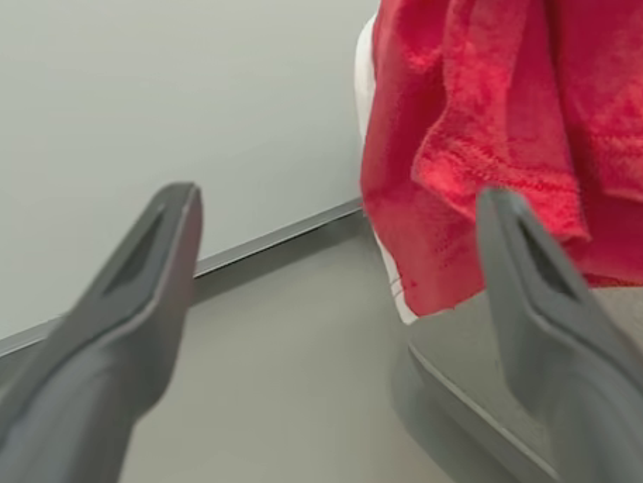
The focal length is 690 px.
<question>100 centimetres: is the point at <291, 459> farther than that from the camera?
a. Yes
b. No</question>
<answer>b</answer>
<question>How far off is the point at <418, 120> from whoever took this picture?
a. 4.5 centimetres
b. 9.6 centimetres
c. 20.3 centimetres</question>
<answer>c</answer>
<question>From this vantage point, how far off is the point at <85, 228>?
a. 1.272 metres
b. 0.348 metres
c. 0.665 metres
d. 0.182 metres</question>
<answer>c</answer>
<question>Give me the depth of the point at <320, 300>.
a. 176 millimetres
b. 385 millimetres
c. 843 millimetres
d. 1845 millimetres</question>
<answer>c</answer>
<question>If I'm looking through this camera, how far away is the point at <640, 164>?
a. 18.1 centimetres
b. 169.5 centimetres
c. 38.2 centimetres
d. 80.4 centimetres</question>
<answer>a</answer>
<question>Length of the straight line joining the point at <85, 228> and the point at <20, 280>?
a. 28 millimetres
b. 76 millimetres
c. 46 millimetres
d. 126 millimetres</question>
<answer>b</answer>
